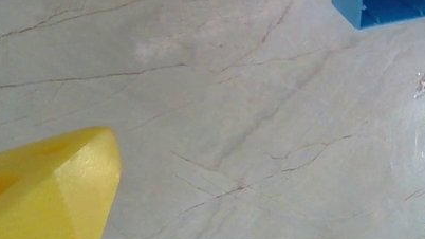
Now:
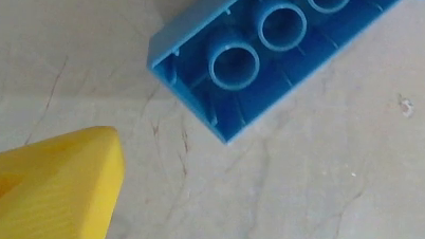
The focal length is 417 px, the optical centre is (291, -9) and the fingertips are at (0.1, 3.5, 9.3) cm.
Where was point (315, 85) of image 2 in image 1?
[389, 30]
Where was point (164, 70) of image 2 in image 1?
out of view
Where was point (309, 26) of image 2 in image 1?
out of view
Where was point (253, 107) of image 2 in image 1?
[385, 14]
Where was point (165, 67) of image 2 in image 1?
out of view
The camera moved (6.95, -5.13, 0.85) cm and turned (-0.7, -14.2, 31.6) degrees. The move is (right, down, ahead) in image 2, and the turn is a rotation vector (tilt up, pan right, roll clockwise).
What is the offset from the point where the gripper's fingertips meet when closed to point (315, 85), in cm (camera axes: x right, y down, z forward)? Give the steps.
Same point in image 1: (389, 30)
Lens distortion: small
With the camera's turn undone = (389, 30) rotated by (0.7, 14.2, -31.6) degrees = (507, -64)
Parallax in x = 507 - 315 = 192 px
Pixels from centre = 507 - 291 = 216 px
Depth = (focal length * move right - pixels from centre * move ahead) / parallax = (417 * 6.95 - 216 * 0.85) / 192 = (2898.15 - 183.6) / 192 = 2714.55 / 192 = 14.1 cm
Right of the camera = (x - centre x) * depth / focal length = (315 - 291) * 14.1 / 417 = 0.8 cm
Down from the camera = (y - centre y) * depth / focal length = (85 - (-9)) * 14.1 / 417 = 3.2 cm
Offset = (right, down, depth) - fingertips = (0.8, 3.2, 14.1) - (0.1, 3.5, 9.3) = (0.7, -0.3, 4.8) cm
Between the fingers? no
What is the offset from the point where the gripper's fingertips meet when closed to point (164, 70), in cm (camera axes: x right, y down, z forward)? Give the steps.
Same point in image 1: out of view, so can't triangulate
Depth ~ 10.3 cm
Right of the camera = (x - centre x) * depth / focal length = (164 - 291) * 10.3 / 417 = -3.1 cm
Down from the camera = (y - centre y) * depth / focal length = (70 - (-9)) * 10.3 / 417 = 2.0 cm
Offset = (right, down, depth) - fingertips = (-3.1, 2.0, 10.3) - (0.1, 3.5, 9.3) = (-3.2, -1.5, 1.0) cm
Between the fingers? no
